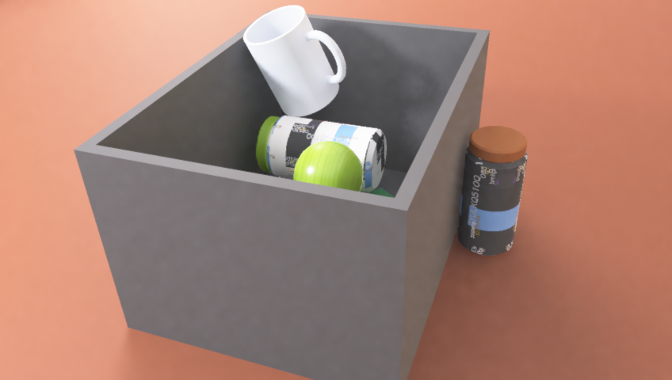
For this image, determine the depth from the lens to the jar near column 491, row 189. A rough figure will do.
Close to 69 cm.
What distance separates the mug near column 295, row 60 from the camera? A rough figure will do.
Estimated at 74 cm.
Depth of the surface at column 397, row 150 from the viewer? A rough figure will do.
Its depth is about 89 cm.
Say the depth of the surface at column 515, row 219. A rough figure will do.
Maybe 72 cm.
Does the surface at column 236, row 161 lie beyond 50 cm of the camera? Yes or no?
Yes
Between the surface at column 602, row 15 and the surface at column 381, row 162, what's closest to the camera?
The closer one is the surface at column 381, row 162.
